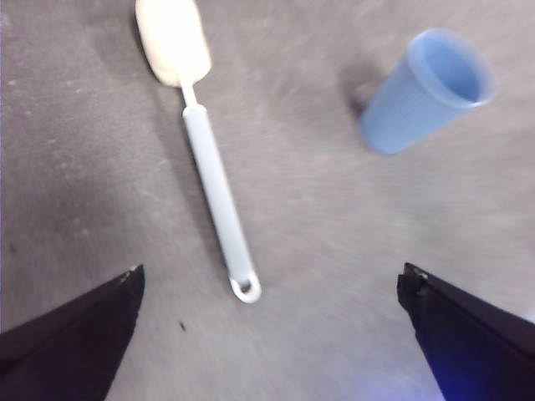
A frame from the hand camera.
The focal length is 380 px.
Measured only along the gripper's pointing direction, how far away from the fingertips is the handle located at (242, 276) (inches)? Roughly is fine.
6 in

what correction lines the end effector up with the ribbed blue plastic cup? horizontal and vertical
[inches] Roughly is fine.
Right 6 in and up 2 in

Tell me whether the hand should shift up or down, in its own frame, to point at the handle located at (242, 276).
Down

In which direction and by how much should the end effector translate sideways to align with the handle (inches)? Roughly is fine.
Left 1 in

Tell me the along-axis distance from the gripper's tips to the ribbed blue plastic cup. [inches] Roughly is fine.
11 in

